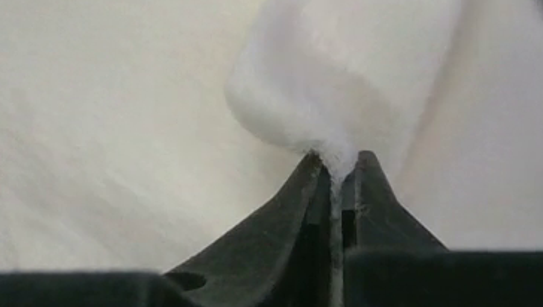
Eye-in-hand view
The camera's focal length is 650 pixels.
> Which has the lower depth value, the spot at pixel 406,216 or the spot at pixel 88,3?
The spot at pixel 406,216, I think.
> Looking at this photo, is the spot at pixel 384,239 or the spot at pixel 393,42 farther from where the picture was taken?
The spot at pixel 393,42 is more distant.
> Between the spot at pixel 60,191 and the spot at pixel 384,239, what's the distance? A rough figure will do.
It comes to 0.11 m.
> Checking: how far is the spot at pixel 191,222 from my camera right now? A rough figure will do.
0.17 m or so.
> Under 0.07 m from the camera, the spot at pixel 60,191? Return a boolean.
false
